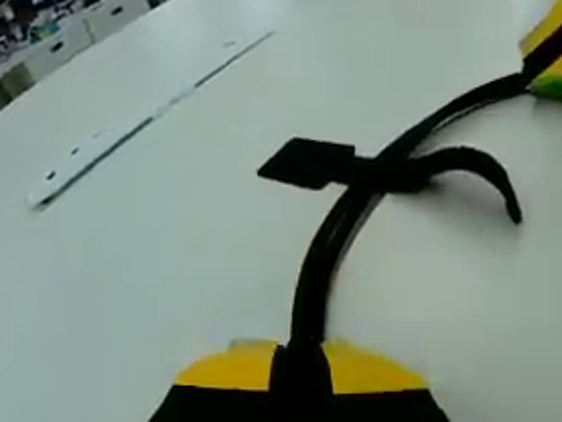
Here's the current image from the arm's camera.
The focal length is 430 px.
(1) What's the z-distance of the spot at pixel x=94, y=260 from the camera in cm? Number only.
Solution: 21.9
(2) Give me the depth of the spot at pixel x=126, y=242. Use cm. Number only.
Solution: 22.3
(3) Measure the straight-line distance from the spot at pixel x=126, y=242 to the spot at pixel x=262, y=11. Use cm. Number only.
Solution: 39.4
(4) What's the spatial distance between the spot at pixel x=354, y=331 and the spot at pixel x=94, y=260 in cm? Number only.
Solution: 15.0
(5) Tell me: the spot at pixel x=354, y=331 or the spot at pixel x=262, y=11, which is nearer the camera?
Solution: spot at pixel x=354, y=331
